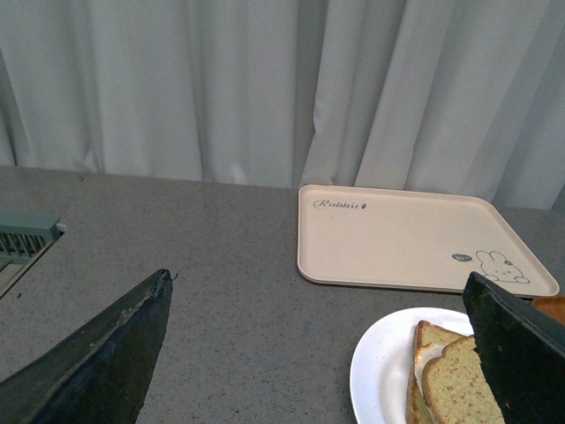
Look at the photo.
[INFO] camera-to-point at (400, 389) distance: 360 millimetres
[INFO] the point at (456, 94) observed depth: 587 millimetres
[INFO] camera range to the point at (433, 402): 298 millimetres
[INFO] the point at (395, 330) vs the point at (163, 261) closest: The point at (395, 330)
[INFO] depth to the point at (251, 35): 552 millimetres
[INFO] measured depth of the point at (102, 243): 535 millimetres
